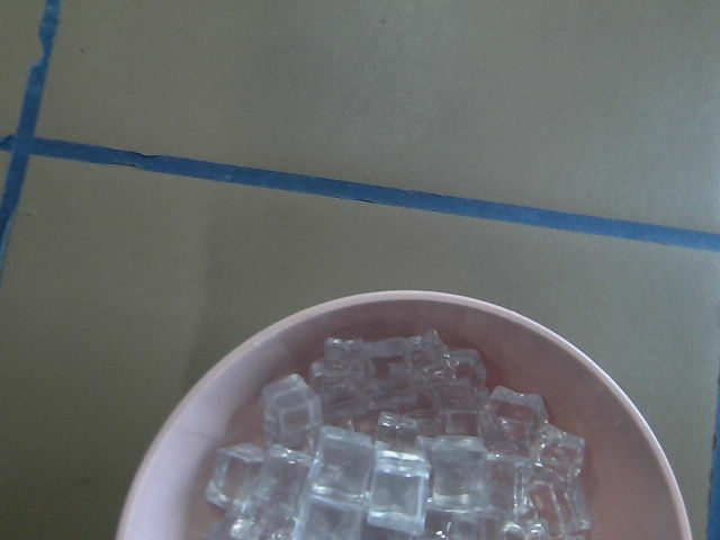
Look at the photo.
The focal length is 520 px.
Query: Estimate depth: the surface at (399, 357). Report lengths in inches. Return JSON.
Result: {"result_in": 9.3}
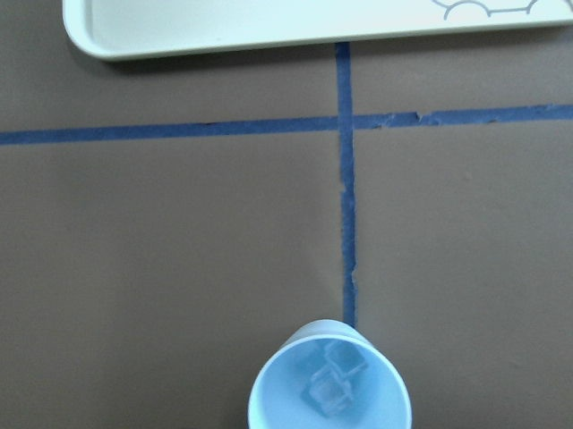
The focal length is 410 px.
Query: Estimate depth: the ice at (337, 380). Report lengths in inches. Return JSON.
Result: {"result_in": 10.6}
